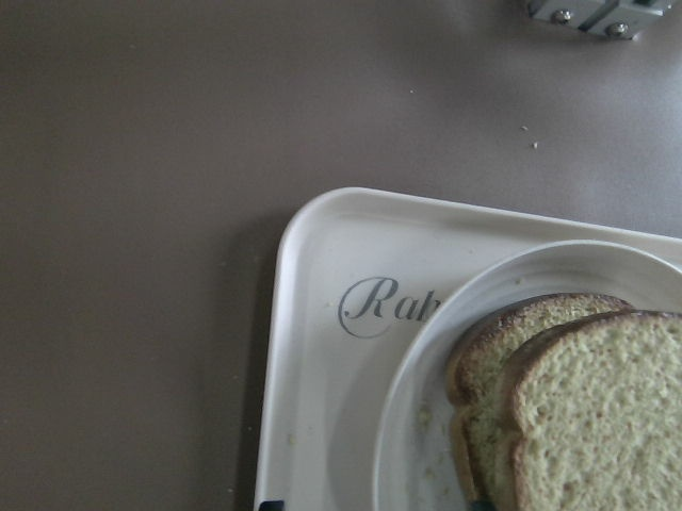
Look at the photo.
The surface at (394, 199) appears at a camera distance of 22.5 centimeters.
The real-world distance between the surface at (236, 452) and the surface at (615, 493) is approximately 13.9 centimeters.
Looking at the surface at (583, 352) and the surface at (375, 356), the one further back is the surface at (375, 356).
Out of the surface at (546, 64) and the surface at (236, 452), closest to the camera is the surface at (236, 452).
